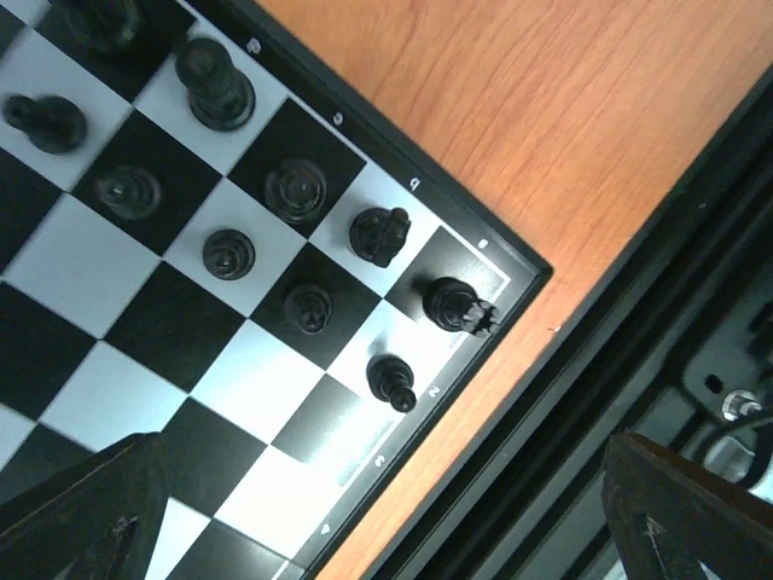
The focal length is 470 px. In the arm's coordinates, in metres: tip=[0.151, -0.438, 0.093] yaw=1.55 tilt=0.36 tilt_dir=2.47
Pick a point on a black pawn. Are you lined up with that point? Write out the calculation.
Black pawn: pixel (390, 375)
Where the gripper would land: (341, 364)
Gap right in the picture ≈ 0.015 m
Gap up in the picture ≈ -0.003 m
Picture right, in the arm's axes = (cos(yaw), sin(yaw)) = (cos(1.55), sin(1.55)) = (0.021, 1.000)
Picture up, in the arm's axes = (-sin(yaw), cos(yaw)) = (-1.000, 0.021)
Move = gap right × picture right + gap up × picture up = 0.015 × (0.021, 1.000) + (-0.003) × (-1.000, 0.021) = (0.003, 0.015) m
Target = tip + move = (0.151, -0.438) + (0.003, 0.015) = (0.154, -0.423) m
Distance to move = √(0.003² + 0.015²) = 0.015 m
Lined up (within 0.02 m)? 0.015 < 0.02, so yes
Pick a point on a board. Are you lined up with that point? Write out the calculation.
Board: pixel (125, 338)
Where the gripper would land: (341, 364)
Gap right in the picture ≈ -0.067 m
Gap up in the picture ≈ 0.013 m
Picture right, in the arm's axes = (cos(yaw), sin(yaw)) = (cos(1.55), sin(1.55)) = (0.021, 1.000)
Picture up, in the arm's axes = (-sin(yaw), cos(yaw)) = (-1.000, 0.021)
Move = gap right × picture right + gap up × picture up = -0.067 × (0.021, 1.000) + 0.013 × (-1.000, 0.021) = (-0.014, -0.067) m
Target = tip + move = (0.151, -0.438) + (-0.014, -0.067) = (0.137, -0.505) m
Distance to move = √((-0.014)² + (-0.067)²) = 0.068 m
Lined up (within 0.02 m)? 0.068 ≥ 0.02, so no
